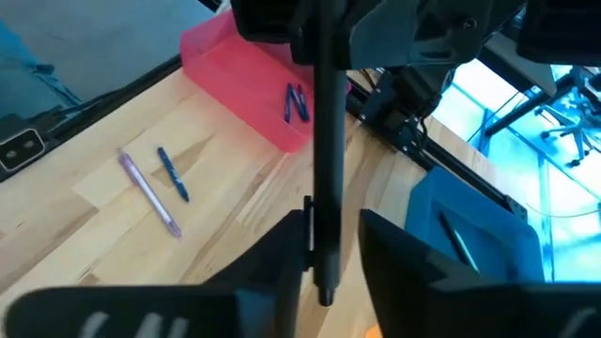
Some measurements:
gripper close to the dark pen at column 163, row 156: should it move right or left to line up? left
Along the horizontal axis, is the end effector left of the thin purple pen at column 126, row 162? No
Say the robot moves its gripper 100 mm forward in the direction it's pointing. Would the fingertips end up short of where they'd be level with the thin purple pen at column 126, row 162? Yes
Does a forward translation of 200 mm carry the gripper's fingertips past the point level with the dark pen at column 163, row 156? No
